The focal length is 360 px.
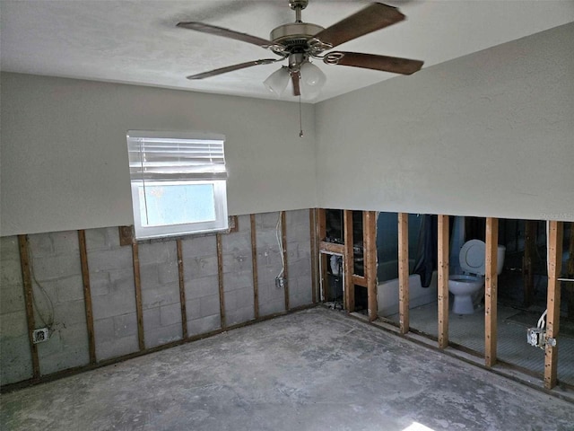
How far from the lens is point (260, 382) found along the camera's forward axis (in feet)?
9.34

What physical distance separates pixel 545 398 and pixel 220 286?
2.89 m

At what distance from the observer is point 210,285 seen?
3.79 m

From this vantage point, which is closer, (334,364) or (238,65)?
(238,65)

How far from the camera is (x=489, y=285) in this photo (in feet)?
9.59

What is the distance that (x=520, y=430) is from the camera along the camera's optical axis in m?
2.18

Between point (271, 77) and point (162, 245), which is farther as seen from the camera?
point (162, 245)

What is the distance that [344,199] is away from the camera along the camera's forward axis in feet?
13.6

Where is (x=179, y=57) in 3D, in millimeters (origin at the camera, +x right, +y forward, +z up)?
(-763, 2570, 1120)

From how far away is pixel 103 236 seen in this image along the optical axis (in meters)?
3.19

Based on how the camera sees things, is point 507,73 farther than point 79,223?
No

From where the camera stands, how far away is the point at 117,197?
3232mm

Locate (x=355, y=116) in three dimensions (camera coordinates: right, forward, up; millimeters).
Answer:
(730, 3842, 1054)

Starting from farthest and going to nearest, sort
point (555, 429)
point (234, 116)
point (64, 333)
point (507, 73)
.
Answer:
point (234, 116), point (64, 333), point (507, 73), point (555, 429)

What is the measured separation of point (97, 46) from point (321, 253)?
3.23m

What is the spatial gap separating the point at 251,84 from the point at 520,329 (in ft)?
11.7

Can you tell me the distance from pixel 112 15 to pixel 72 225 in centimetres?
184

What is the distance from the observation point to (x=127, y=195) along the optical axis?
3.28m

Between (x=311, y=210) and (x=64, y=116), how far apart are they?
2755 mm

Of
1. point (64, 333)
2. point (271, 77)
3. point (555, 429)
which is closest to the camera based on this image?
point (271, 77)

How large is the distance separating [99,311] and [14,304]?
0.61 m

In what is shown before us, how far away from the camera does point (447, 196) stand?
10.1 feet

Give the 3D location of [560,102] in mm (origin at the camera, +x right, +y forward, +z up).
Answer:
(1778, 2344, 730)
